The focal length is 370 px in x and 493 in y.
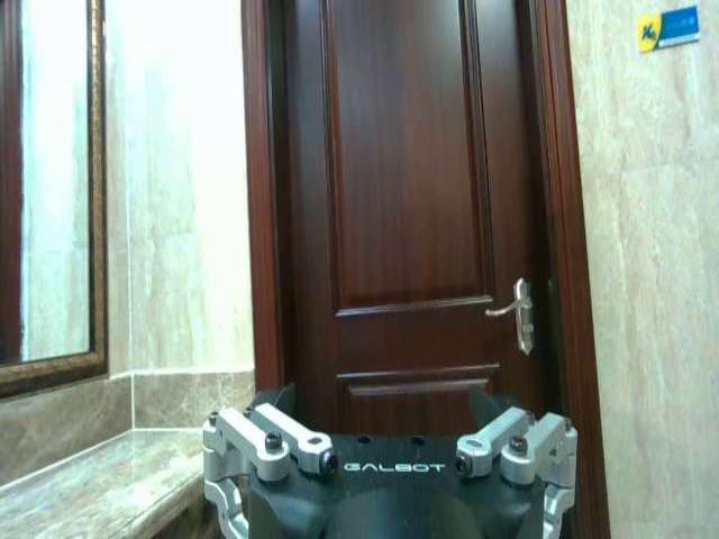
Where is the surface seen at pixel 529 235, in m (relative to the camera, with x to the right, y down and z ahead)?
(0.424, -0.066, 0.962)

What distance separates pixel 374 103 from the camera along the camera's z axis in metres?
1.054

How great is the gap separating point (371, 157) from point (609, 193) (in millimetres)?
594

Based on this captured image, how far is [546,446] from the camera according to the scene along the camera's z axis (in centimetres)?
13.7

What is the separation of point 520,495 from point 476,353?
894 mm

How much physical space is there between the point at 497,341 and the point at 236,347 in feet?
2.279

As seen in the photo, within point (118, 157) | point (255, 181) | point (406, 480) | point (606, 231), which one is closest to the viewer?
point (406, 480)

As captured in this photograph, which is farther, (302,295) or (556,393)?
(302,295)

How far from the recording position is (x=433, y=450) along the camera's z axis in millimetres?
137

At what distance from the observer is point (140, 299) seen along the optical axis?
104.2cm

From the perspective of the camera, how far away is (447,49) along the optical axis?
102.5cm

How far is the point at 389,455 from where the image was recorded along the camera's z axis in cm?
13.5

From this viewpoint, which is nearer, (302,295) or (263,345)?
(263,345)

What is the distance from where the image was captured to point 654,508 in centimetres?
79.6

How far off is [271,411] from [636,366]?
934mm

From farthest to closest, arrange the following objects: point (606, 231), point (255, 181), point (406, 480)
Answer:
point (255, 181) → point (606, 231) → point (406, 480)

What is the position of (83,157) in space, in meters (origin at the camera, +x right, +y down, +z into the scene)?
(-0.859, -0.250, 1.096)

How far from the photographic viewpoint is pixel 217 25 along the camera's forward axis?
3.491 ft

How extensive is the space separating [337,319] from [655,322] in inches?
29.91

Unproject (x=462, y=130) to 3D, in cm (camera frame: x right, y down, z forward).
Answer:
(25.9, -28.4, 100.7)

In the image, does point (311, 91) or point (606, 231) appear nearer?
point (606, 231)

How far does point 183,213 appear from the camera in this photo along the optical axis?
104.0cm

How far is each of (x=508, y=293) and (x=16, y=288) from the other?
4.680 feet
